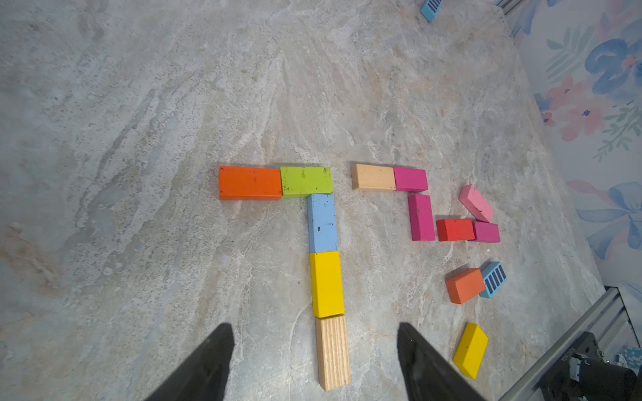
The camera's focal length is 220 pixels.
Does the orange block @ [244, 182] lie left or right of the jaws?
left
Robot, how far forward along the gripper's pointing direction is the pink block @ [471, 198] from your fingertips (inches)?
10.2
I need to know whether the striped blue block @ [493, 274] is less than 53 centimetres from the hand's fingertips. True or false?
True.
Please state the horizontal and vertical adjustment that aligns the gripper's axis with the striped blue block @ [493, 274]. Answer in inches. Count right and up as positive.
10.7, -6.2
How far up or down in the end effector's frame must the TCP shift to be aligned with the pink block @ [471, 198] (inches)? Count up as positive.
-2.6
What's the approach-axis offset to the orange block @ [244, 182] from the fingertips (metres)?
0.146
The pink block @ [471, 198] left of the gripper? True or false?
False.
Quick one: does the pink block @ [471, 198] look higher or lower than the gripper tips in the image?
Higher.
